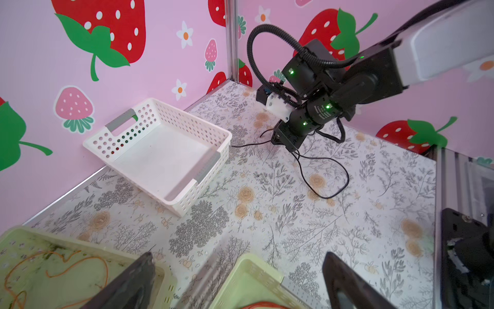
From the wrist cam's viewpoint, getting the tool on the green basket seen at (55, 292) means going down.
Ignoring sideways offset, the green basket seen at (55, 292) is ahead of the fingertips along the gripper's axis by 115 millimeters.
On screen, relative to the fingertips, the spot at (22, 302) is lower.
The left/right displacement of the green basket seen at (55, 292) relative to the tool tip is 320 millimeters left.
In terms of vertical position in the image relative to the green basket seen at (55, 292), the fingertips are further up.
